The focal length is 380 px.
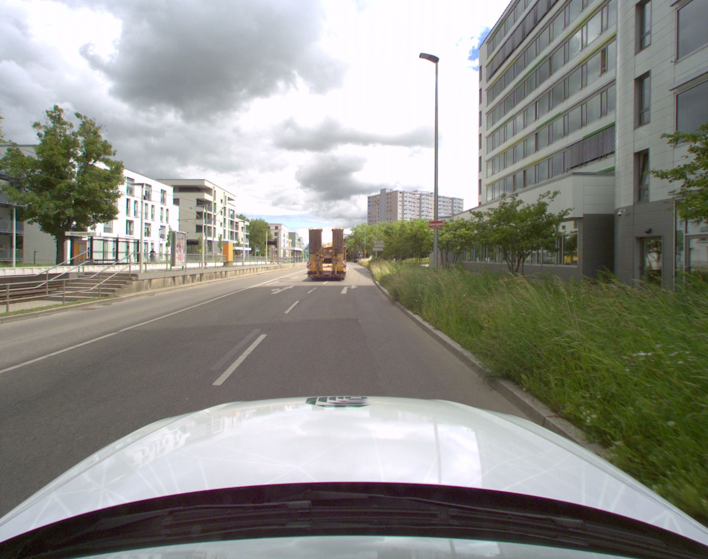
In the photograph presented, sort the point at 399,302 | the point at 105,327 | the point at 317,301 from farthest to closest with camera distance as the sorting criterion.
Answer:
the point at 317,301, the point at 399,302, the point at 105,327

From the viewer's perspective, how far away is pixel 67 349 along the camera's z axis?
20.7ft

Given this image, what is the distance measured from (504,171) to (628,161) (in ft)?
102

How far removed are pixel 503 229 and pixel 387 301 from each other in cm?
473

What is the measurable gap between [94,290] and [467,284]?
13.6 meters

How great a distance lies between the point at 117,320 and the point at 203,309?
2.41 m

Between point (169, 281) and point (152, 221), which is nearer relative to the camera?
point (169, 281)

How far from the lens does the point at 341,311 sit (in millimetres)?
10865

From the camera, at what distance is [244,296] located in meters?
15.0

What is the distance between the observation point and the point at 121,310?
1114cm

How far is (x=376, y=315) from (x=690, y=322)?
703cm

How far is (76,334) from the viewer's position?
7617mm

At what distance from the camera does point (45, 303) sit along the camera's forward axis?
41.8 feet

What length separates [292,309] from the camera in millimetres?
11093

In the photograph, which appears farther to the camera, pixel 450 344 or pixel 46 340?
pixel 46 340

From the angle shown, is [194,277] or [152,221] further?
[152,221]

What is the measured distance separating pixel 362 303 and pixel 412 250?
22.0 meters

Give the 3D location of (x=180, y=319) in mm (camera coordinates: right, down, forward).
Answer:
(-4457, 1008, 9434)

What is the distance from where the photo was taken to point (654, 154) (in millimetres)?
16233

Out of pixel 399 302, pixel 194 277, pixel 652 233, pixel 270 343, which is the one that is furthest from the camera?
pixel 194 277

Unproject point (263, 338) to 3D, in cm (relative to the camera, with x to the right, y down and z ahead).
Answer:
(-175, 111, 716)

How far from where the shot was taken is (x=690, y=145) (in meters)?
6.80

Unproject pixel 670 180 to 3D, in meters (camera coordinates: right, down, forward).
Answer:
(5.76, -1.80, 7.17)
